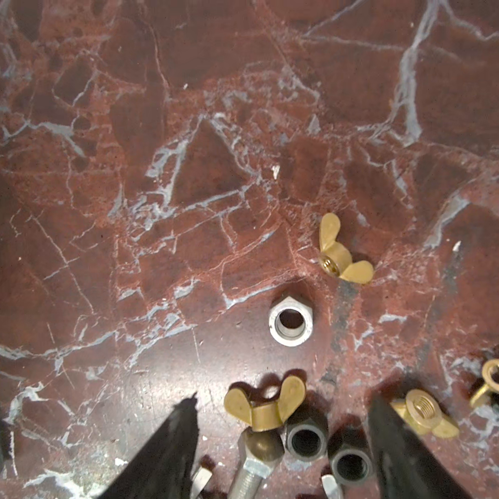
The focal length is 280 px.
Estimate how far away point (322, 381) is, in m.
0.166
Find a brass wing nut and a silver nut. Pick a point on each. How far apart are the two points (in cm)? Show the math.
Brass wing nut: at (266, 416), depth ≈ 15.8 cm
Silver nut: at (291, 312), depth ≈ 16.2 cm
Offset across the image ≈ 5.5 cm
Depth offset = 16.2 − 15.8 = 0.4 cm
Straight-line distance = √(offset across the image² + depth offset²) = √(5.5² + 0.4²) = 5.5 cm
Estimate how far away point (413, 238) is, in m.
0.150
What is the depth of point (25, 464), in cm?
19.7
